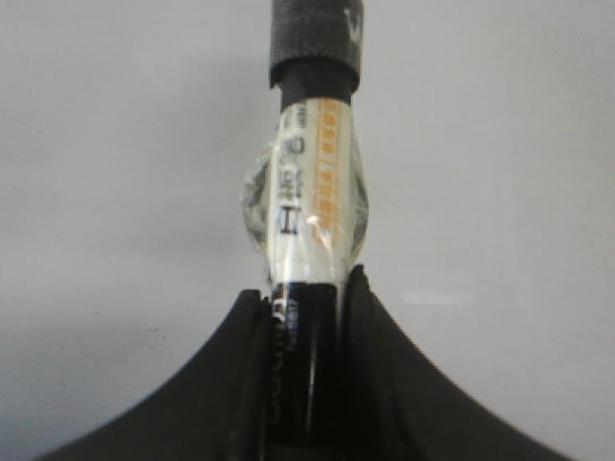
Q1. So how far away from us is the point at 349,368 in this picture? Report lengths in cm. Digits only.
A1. 10.5

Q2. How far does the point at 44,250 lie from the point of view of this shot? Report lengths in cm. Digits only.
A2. 21.9

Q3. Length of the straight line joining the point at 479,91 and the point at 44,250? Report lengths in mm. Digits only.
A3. 176

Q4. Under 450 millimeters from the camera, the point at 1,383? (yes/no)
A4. Yes.

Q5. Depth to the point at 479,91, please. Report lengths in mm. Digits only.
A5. 197

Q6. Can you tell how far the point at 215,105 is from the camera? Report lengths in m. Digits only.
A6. 0.194

